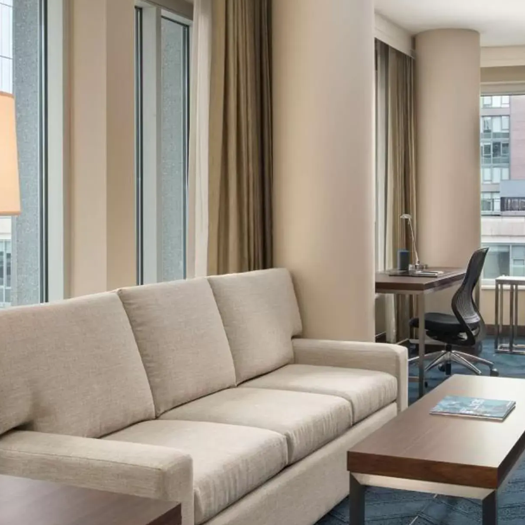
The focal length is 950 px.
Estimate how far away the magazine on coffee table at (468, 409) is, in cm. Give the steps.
Edge pixels: (436, 404), (512, 411)
Physical span ≈ 27.6 cm
Span in the image = √((512 - 436)² + (411 - 404)²) = 76 px
Depth = focal length × physical span / span in the image = 950 × 27.6 / 76 = 345.0 cm
